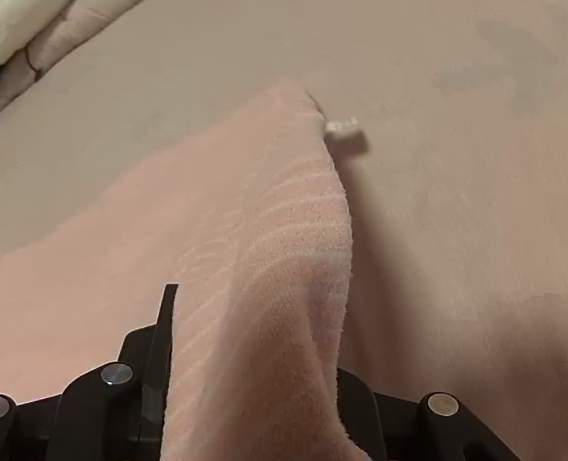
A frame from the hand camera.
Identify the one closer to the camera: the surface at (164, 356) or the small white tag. The surface at (164, 356).
